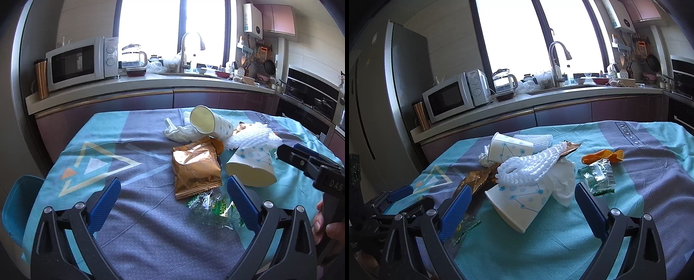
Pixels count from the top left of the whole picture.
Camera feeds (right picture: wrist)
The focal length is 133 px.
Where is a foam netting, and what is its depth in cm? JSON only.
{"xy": [527, 170], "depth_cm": 17.0}
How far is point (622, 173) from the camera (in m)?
0.185
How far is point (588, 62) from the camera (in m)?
1.137
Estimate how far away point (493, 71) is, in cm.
111.6
